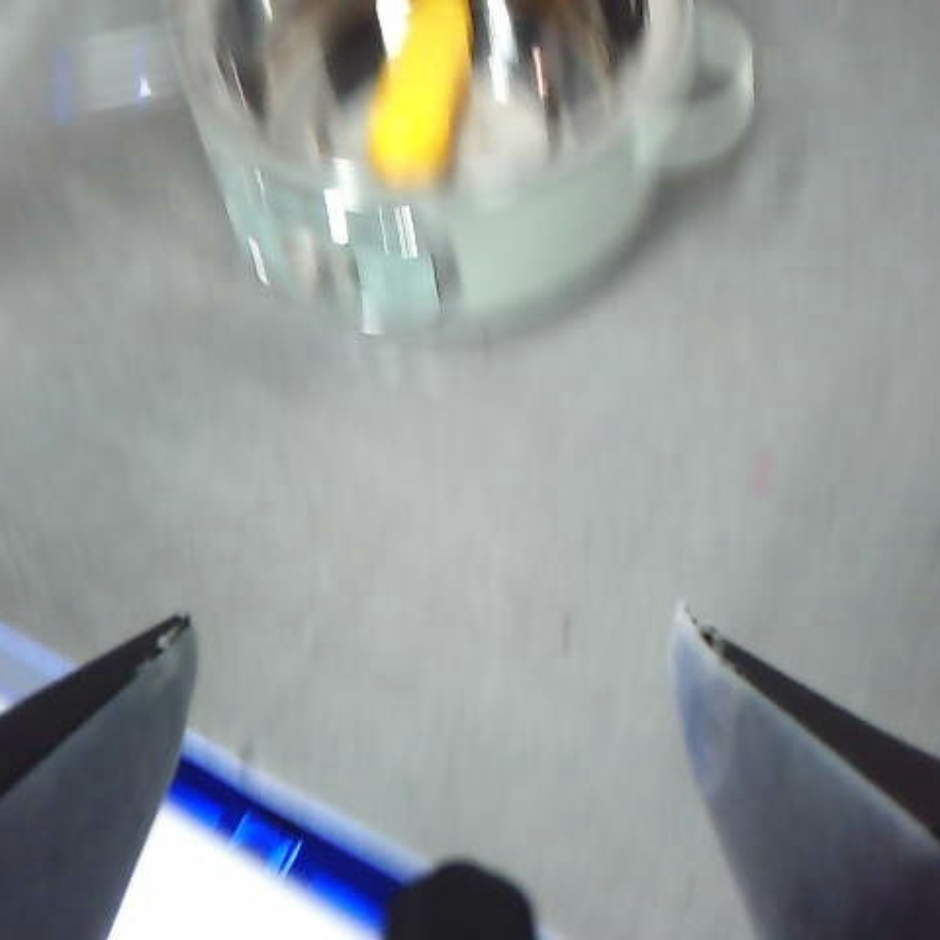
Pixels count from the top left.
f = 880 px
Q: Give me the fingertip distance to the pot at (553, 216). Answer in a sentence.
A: The pot at (553, 216) is located 30.4 cm from the end effector's fingertips.
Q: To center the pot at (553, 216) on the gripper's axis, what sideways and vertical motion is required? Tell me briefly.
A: You'd move 4.6 cm to the right and 3.4 cm up.
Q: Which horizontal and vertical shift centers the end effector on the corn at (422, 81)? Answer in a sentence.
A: Along its own axes, the gripper should go toward the corn at (422, 81) by 1.4 cm to the left and 9.2 cm up.
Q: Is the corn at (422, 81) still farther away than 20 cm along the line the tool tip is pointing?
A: Yes.
